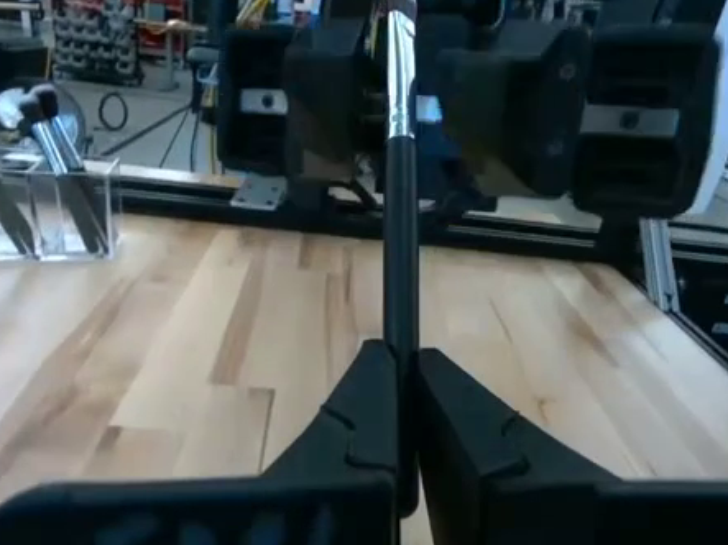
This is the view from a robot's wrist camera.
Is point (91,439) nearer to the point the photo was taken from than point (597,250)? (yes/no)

yes

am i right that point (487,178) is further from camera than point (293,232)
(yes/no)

no

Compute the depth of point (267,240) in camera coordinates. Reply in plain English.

Depth: 54.7 cm.

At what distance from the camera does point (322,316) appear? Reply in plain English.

Roughly 42.3 cm from the viewpoint.

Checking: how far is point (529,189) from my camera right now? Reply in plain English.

Looks like 16.7 cm.

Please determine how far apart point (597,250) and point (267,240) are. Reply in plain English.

Estimated: 37.3 cm.

